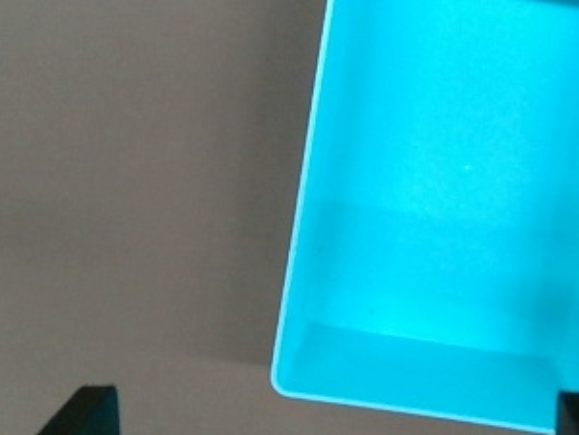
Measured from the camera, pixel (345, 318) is 62 centimeters away.
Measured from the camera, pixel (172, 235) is 62 centimeters away.
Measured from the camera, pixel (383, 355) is 59 centimeters away.
